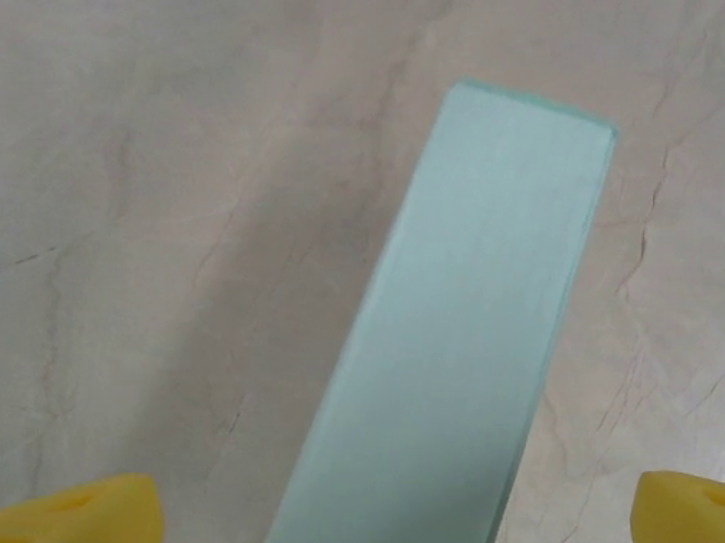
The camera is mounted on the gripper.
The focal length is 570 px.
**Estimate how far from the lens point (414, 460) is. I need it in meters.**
0.109 m

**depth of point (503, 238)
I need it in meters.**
0.122 m

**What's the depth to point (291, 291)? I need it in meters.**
0.230 m

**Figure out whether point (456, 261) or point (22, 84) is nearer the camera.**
point (456, 261)

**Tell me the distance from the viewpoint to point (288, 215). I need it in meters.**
0.240 m

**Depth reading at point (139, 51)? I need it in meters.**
0.271 m

